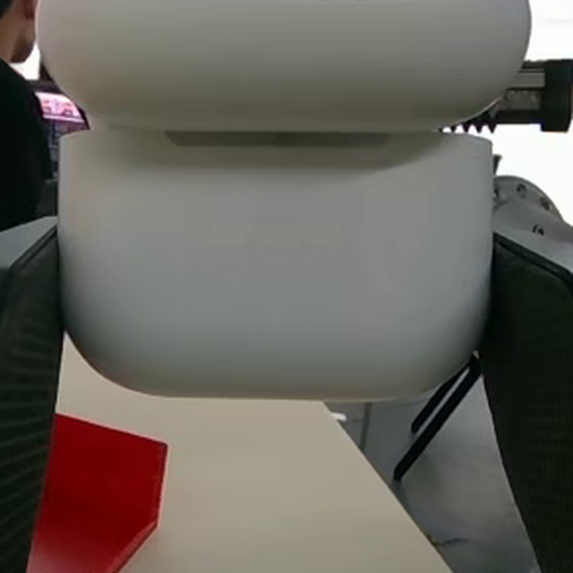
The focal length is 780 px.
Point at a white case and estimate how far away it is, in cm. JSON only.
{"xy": [278, 176], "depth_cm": 8.6}
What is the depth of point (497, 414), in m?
0.088
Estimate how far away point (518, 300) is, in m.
0.084
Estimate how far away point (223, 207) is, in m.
0.086
